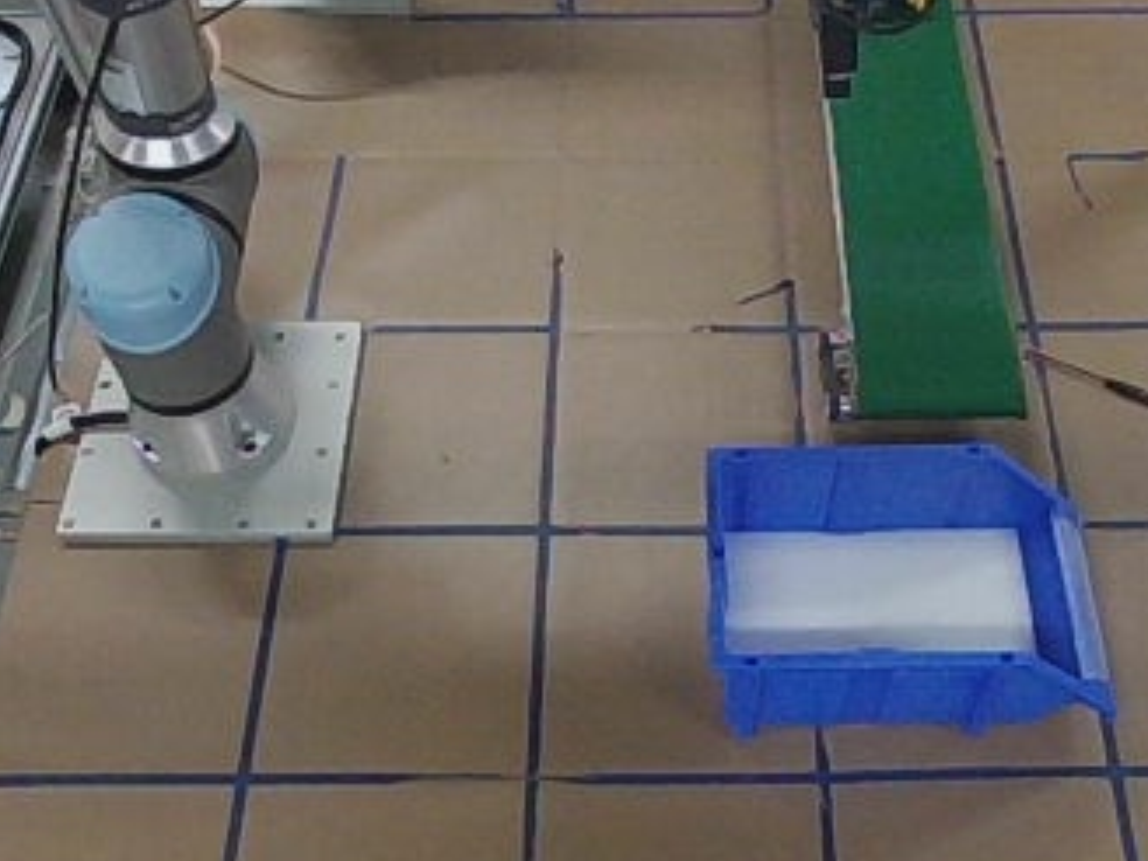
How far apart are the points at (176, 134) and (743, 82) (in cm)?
67.9
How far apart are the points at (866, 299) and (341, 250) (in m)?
0.551
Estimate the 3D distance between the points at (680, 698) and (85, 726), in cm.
50.1
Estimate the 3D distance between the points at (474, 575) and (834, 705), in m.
0.341
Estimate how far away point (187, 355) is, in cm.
106.7
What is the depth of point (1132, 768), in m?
1.060
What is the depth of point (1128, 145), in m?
1.413
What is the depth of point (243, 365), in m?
1.128
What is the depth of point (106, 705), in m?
1.095
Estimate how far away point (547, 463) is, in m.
1.218
